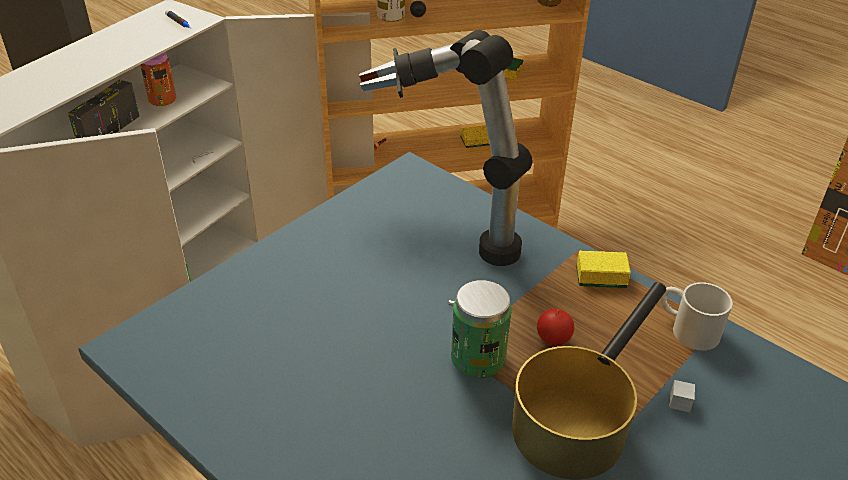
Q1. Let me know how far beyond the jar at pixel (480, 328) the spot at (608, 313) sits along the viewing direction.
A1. Around 0.19 m.

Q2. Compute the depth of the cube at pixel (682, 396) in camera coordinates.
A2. Around 1.26 m.

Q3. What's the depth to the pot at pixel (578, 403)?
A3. Around 1.28 m.

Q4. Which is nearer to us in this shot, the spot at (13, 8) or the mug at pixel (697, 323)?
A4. The mug at pixel (697, 323).

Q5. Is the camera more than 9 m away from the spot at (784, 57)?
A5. No.

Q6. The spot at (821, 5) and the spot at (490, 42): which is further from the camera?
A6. The spot at (821, 5).

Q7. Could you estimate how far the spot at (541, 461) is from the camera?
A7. Around 1.18 m.

